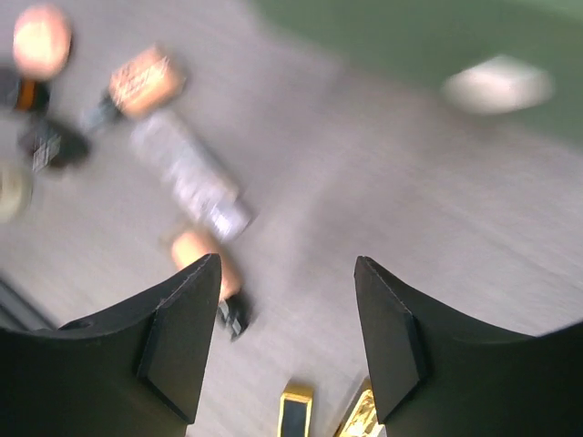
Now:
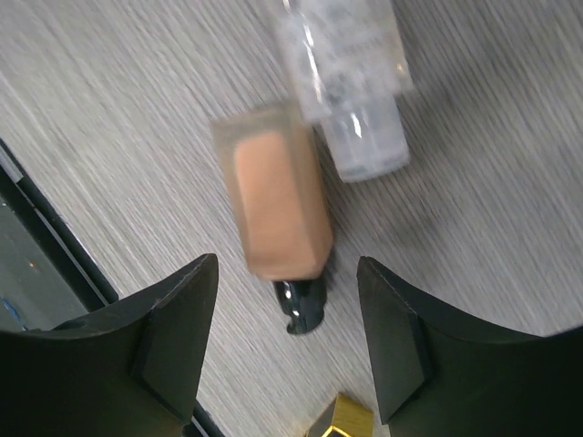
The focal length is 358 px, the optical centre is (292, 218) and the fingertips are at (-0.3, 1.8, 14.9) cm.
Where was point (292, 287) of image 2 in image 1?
[226, 303]
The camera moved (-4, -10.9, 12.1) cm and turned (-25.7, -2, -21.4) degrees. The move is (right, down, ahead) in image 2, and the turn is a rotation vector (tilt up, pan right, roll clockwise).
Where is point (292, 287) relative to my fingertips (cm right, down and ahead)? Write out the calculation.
Same point in image 1: (226, 303)
Lens distortion: small
With the camera's turn undone = (226, 303) rotated by (25.7, 2, 21.4) degrees = (242, 115)
Parallax in y = 115 - 287 = -172 px
Pixels from centre = 115 - 218 = -103 px
Depth = (focal length * move down - pixels from centre * move ahead) / parallax = (358 * (-10.9) - (-103) * 12.1) / (-172) = (-3902.2 - (-1246.3)) / (-172) = -2655.9 / (-172) = 15.4 cm
Right of the camera = (x - centre x) * depth / focal length = (292 - 292) * 15.4 / 358 = 0.0 cm
Down from the camera = (y - centre y) * depth / focal length = (287 - 218) * 15.4 / 358 = 3.0 cm
Offset = (right, down, depth) - fingertips = (0.0, 3.0, 15.4) - (-0.3, 1.8, 14.9) = (0.3, 1.2, 0.5) cm
Between the fingers? maybe
